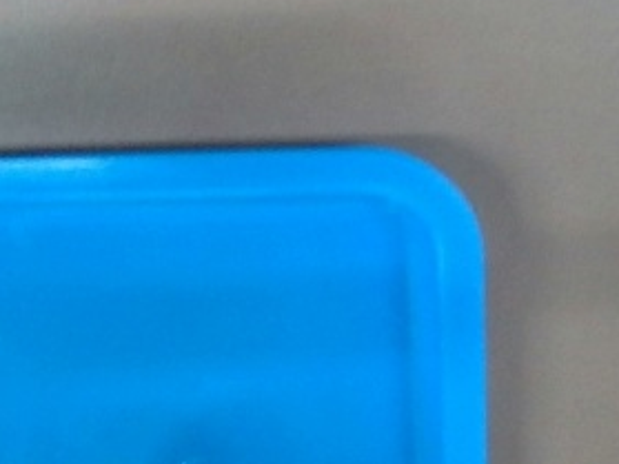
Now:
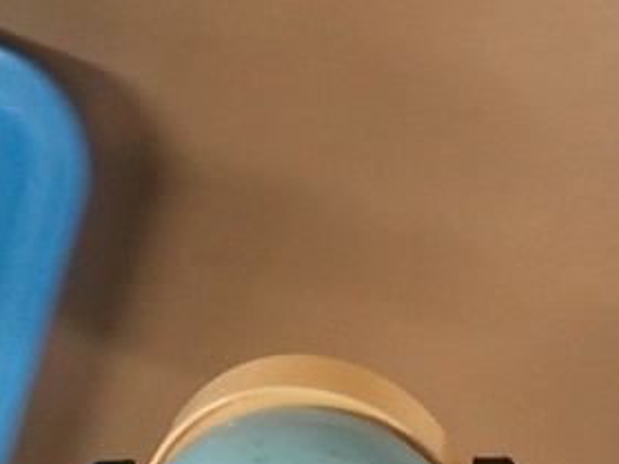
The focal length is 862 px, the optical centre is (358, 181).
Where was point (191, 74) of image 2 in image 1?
[505, 115]
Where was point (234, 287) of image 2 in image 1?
[607, 291]
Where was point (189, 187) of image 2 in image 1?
[536, 217]
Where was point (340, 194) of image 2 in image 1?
out of view
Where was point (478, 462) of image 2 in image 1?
on the gripper
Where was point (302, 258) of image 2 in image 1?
out of view
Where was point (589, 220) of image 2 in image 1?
out of view
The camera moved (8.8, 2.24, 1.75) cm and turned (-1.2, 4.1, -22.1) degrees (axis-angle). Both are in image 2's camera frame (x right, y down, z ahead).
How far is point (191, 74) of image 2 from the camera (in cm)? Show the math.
In image 1: (505, 115)
Lens distortion: small
Without the rotation = (505, 115) rotated by (1.2, -4.1, 22.1) degrees = (461, 146)
Disparity in x = 461 - 191 = 270 px
Pixels from centre = 461 - 358 = 103 px
Depth = (focal length * move right - pixels from centre * move ahead) / disparity = (862 * 8.8 - 103 * 1.75) / 270 = (7585.6 - 180.25) / 270 = 7405.35 / 270 = 27.4 cm
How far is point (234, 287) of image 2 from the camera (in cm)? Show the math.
In image 1: (607, 291)
Lens distortion: small
Without the rotation = (607, 291) rotated by (1.2, -4.1, 22.1) degrees = (487, 344)
Disparity in x = 487 - 234 = 253 px
Pixels from centre = 487 - 358 = 129 px
Depth = (focal length * move right - pixels from centre * move ahead) / disparity = (862 * 8.8 - 129 * 1.75) / 253 = (7585.6 - 225.75) / 253 = 7359.85 / 253 = 29.1 cm
